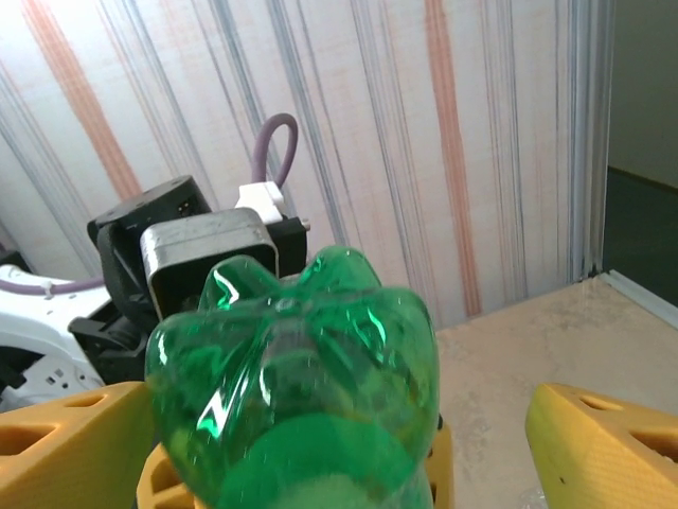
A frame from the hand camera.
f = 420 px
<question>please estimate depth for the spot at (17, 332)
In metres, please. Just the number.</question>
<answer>0.337</answer>
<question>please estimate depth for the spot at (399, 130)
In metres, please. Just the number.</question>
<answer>0.683</answer>
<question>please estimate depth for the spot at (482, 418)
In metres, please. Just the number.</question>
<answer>0.604</answer>
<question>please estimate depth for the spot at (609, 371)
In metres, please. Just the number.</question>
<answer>0.616</answer>
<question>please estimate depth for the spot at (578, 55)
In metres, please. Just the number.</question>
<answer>0.672</answer>
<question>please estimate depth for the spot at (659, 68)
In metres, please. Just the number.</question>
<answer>2.256</answer>
